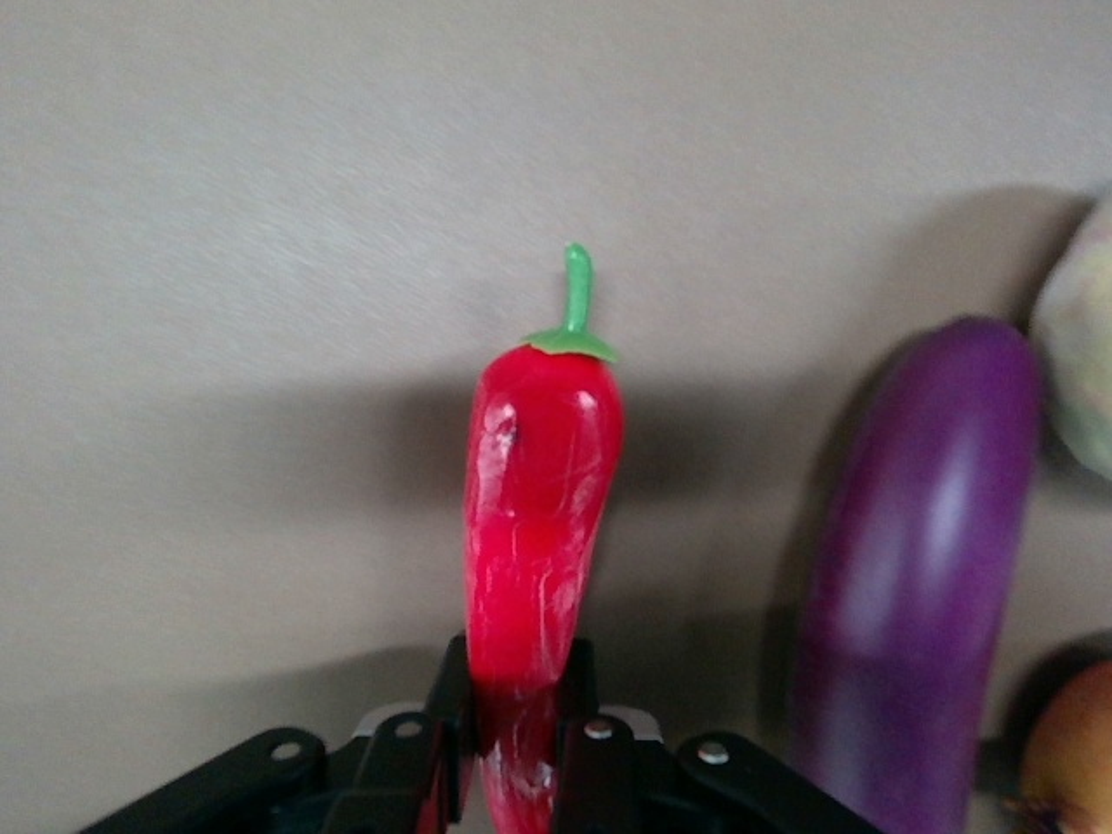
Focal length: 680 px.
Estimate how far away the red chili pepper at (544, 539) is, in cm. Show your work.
Actual span ≈ 2.4 cm
Edges: (467, 530), (592, 545)
Span in pixels = sqrt((592 - 467)^2 + (545 - 530)^2) = 126 px
Depth = focal length * actual span / span in pixels = 680 * 2.4 / 126 = 13.0 cm
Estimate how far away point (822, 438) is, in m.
0.161
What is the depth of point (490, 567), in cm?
12.6
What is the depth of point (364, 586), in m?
0.152
